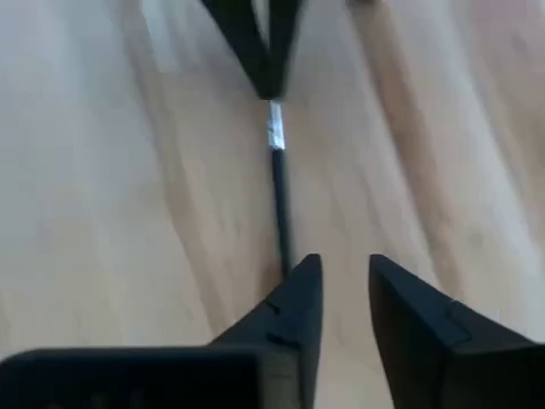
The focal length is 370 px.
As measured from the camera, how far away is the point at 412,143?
0.488 ft

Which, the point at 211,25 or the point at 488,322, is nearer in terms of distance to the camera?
the point at 488,322

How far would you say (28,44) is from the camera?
169 mm

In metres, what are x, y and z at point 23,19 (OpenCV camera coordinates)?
(-0.106, -0.079, 0.171)

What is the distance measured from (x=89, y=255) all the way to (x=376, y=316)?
0.121 metres

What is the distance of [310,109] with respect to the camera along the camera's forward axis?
154mm

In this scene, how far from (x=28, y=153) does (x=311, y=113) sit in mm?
119

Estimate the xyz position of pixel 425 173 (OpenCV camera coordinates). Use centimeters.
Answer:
(6.4, -1.3, 14.7)

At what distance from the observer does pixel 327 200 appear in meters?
0.150

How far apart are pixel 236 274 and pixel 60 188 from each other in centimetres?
8.1

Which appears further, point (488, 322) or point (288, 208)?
point (288, 208)

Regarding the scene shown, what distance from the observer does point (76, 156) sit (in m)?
0.163

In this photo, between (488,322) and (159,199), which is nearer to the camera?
(488,322)

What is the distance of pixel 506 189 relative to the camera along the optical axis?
14.3 centimetres

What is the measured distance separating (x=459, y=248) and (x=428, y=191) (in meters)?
0.026

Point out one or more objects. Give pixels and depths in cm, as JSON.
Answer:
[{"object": "dark handle", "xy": [281, 210], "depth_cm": 15.1}]

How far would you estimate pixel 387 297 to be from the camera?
0.082 m

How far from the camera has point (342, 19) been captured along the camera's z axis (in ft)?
0.514
